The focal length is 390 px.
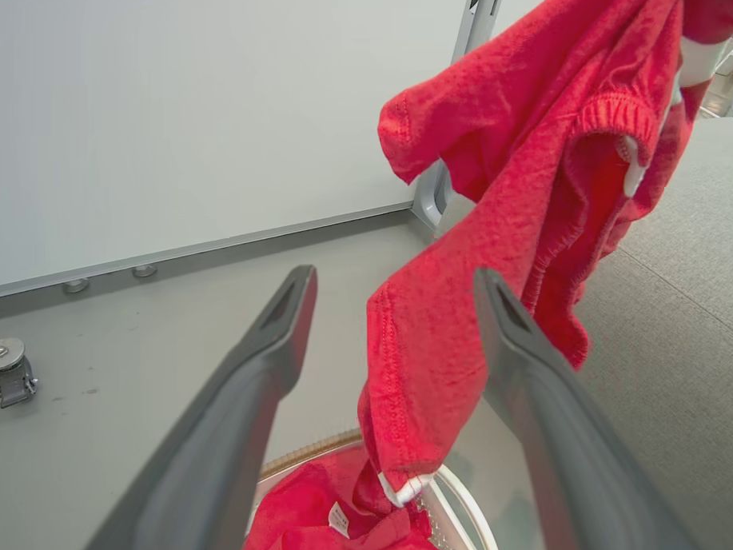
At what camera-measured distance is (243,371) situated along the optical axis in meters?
0.075

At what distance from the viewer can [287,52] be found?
535 mm

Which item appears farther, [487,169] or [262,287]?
[262,287]

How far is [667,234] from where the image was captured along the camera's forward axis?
400 millimetres

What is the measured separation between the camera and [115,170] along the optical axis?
524 millimetres

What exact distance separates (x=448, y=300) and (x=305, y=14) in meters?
0.507

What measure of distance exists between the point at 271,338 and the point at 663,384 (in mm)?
439

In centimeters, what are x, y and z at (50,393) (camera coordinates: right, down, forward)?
(-42.3, 15.9, 52.7)

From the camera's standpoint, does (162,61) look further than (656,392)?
Yes

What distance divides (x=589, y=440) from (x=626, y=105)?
0.138 m

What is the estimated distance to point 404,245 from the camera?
2.884 feet

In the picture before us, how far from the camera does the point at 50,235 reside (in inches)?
21.06

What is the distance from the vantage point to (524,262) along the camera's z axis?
0.175 metres

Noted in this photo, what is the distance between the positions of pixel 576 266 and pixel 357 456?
273 millimetres

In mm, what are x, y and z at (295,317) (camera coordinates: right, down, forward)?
(-16, 9, 87)

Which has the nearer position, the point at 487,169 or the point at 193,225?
the point at 487,169

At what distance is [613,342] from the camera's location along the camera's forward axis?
401 mm

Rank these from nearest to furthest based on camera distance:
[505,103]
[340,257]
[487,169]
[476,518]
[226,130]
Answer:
[505,103]
[487,169]
[476,518]
[226,130]
[340,257]

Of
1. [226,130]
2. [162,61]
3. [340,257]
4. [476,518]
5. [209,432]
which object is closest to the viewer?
[209,432]

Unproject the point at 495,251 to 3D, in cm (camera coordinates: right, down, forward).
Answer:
(5.9, -1.1, 17.5)

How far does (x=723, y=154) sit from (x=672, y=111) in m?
0.628

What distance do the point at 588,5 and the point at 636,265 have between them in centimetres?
33.3

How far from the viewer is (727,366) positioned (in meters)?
0.333
